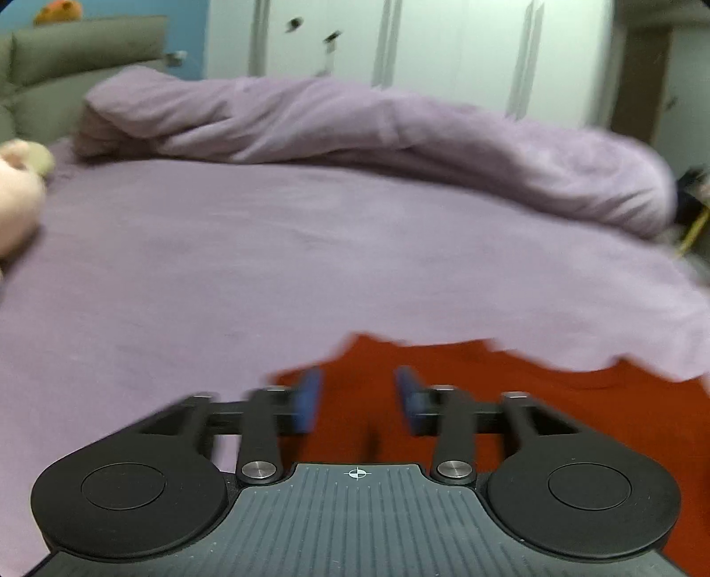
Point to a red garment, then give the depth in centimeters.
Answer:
(522, 375), 23.3 centimeters

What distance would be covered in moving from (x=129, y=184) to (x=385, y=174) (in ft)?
1.64

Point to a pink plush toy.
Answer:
[18,195]

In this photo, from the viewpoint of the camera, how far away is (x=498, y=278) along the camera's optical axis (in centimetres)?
35.6

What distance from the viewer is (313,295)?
0.998 feet

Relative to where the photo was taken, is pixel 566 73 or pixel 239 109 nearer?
pixel 239 109

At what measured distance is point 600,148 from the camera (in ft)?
1.97

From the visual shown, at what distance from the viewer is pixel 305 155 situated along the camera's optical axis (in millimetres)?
607

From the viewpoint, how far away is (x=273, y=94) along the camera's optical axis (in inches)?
23.31

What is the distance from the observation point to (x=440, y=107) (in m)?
0.55

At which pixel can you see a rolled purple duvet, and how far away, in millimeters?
(377, 133), 561 millimeters

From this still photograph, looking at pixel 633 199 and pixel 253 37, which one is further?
pixel 253 37

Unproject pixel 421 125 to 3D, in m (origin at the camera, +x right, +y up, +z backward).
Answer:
(0.120, 0.306, -0.544)

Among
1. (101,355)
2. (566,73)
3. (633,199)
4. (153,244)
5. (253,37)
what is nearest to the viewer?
(101,355)

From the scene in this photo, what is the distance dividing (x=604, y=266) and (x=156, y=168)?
849mm

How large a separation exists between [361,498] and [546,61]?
6.802ft

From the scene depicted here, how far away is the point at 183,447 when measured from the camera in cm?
6.3

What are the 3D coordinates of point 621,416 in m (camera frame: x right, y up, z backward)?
(0.224, -0.103, -0.198)

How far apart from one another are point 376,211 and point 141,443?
438 millimetres

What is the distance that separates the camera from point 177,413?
0.263 feet

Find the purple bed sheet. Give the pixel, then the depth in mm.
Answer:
[266, 266], 333 mm
